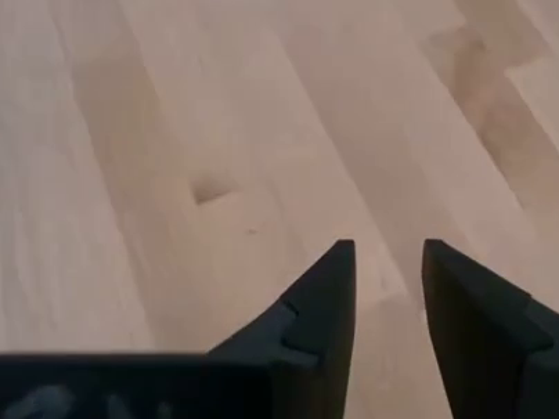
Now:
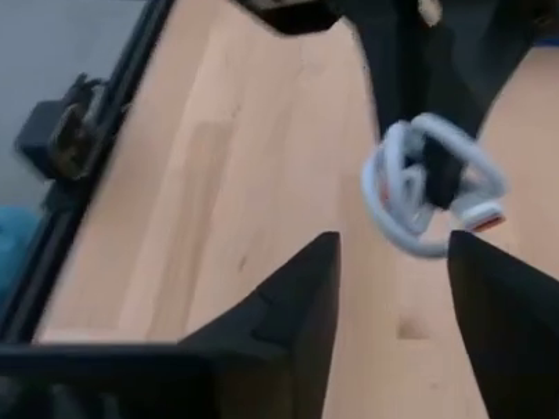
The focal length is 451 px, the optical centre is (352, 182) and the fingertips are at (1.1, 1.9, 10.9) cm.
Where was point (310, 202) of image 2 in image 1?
[35, 108]
